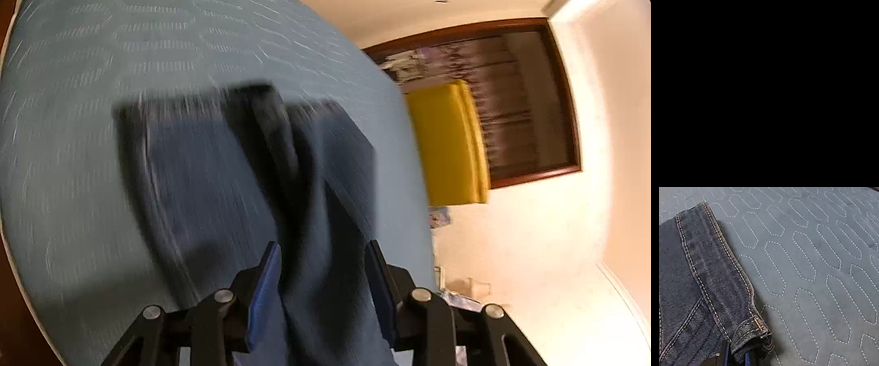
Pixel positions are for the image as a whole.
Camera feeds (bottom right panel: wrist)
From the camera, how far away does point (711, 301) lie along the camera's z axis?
0.136 metres

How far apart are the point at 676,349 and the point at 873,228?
28.1cm

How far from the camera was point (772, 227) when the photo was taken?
20.6 centimetres

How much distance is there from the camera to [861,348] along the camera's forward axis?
0.124 metres

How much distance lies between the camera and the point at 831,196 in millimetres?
243

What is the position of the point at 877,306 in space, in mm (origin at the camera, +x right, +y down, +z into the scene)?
(111, 25, 142)

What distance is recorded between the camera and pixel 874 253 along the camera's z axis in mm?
177

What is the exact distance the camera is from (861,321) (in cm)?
13.6

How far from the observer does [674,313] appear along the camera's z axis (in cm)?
13.3

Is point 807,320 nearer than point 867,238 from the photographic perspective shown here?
Yes

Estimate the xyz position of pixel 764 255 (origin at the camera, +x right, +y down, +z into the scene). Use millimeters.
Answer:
(-5, -23, 183)

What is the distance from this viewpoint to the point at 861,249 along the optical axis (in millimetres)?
181

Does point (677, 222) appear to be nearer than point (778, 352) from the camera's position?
No

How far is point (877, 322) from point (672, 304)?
0.649ft

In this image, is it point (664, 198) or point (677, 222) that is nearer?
point (677, 222)

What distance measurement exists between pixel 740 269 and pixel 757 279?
0.070ft

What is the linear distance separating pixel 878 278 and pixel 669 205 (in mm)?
381
